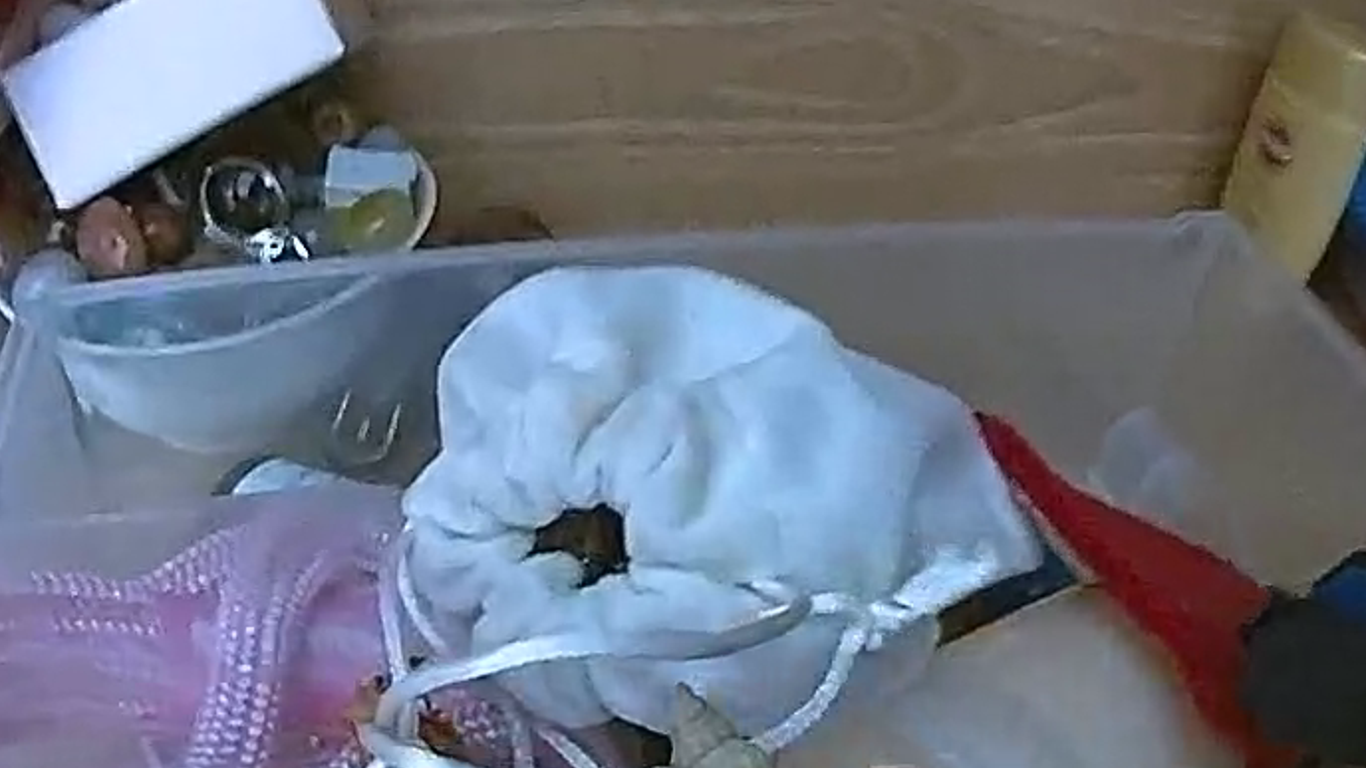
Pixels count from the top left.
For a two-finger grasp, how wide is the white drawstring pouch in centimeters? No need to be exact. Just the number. 7
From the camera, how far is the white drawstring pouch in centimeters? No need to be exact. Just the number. 14
